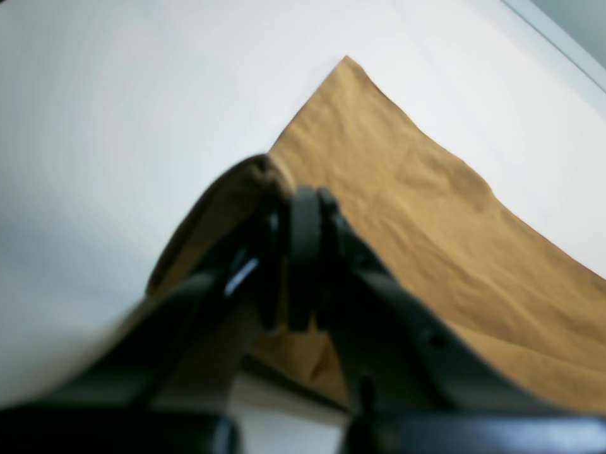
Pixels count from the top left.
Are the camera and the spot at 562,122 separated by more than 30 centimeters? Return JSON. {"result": true}
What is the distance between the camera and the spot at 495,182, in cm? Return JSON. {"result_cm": 35}
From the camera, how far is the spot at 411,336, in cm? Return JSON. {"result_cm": 6}
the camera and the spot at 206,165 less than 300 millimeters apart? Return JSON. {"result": true}
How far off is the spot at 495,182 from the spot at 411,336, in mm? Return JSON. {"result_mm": 345}
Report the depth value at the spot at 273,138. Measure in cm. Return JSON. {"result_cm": 27}
